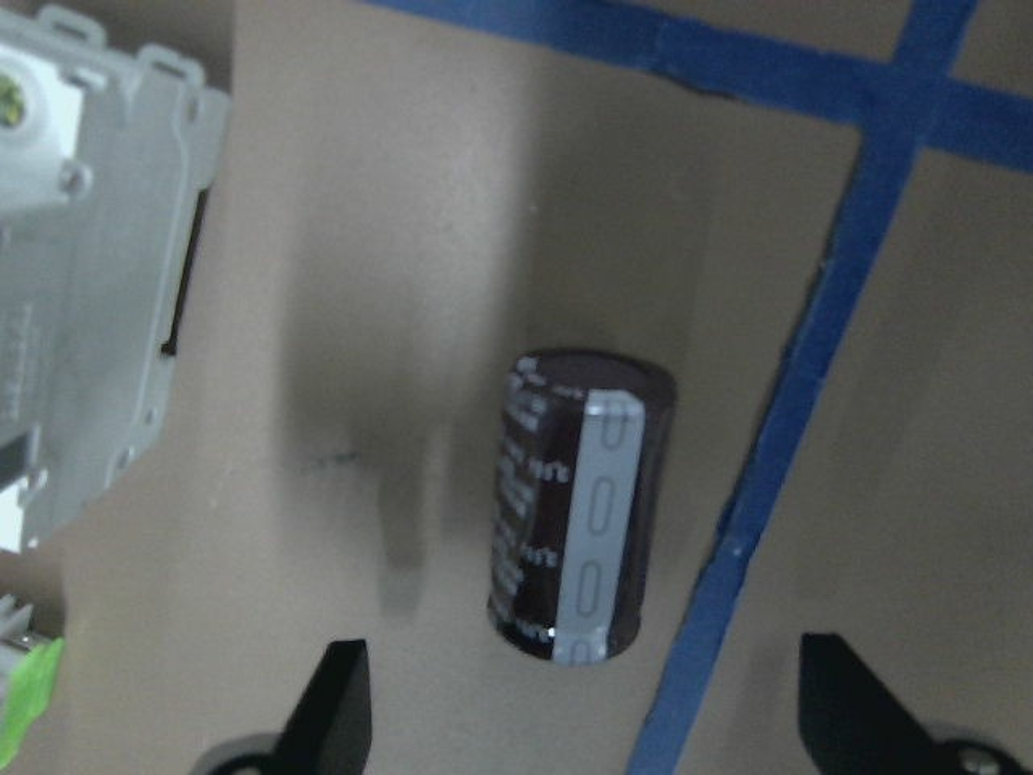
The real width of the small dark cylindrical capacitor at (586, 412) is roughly 0.03 metres.
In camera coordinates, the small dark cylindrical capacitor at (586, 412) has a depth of 0.12 metres.
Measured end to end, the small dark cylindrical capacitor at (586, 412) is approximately 0.06 metres.
